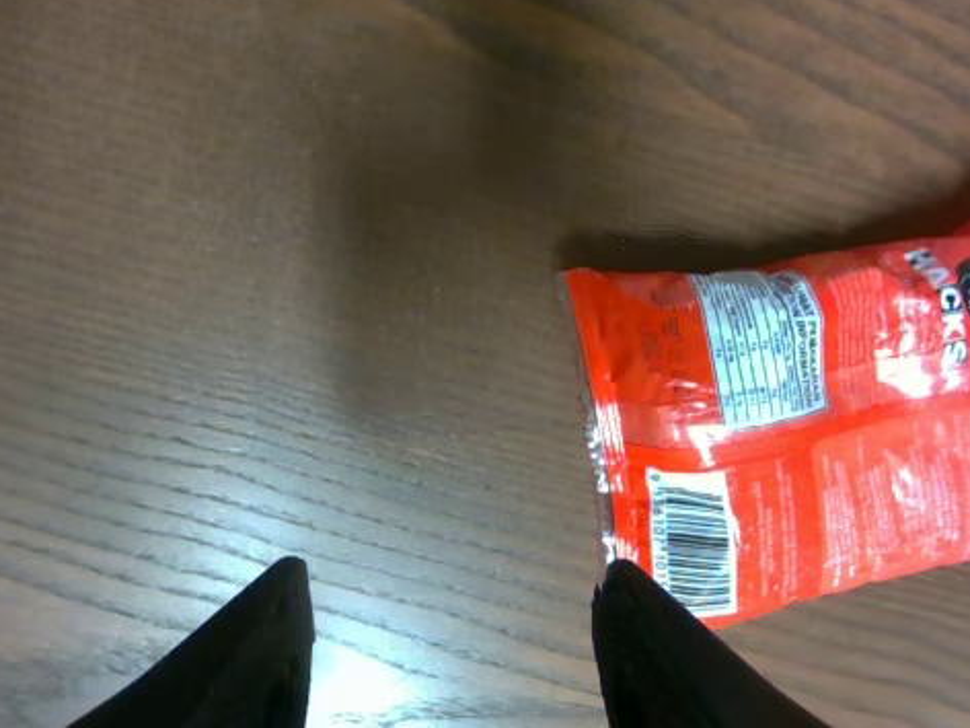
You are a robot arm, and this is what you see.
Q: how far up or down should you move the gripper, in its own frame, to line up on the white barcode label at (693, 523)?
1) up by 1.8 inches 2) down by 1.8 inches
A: 2
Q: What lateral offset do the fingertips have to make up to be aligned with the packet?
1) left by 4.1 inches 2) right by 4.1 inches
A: 2
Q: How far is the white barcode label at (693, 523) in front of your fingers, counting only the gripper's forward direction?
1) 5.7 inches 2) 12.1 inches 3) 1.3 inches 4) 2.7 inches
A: 4
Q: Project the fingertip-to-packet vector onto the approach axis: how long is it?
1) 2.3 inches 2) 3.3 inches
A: 2
